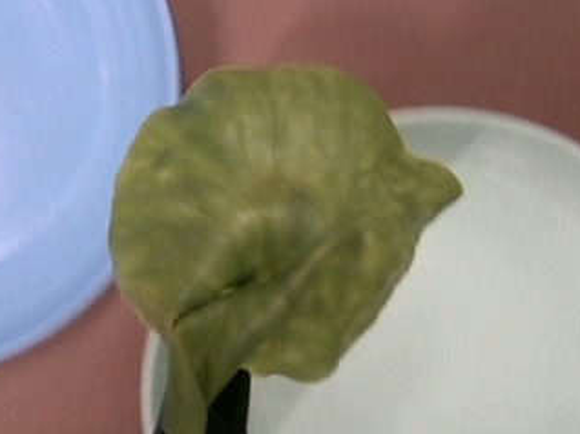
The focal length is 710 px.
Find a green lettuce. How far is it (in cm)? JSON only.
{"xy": [274, 199], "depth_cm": 14.3}
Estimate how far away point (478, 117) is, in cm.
23.1
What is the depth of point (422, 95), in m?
0.259
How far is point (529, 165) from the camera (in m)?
0.242
